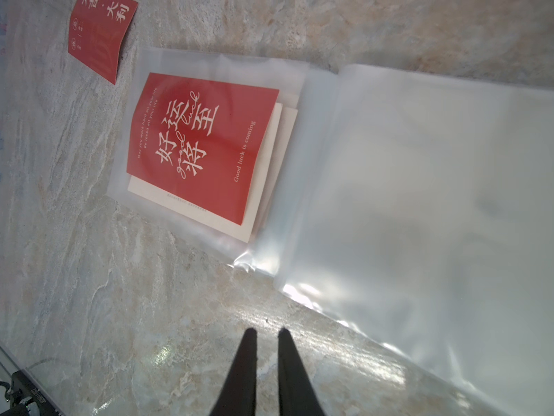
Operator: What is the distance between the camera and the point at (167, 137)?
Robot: Roughly 20.2 cm.
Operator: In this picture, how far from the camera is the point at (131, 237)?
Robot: The depth is 27.3 cm.
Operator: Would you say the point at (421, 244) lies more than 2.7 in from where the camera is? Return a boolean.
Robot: True
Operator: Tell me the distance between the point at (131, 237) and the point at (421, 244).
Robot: Roughly 29.1 cm in a straight line.
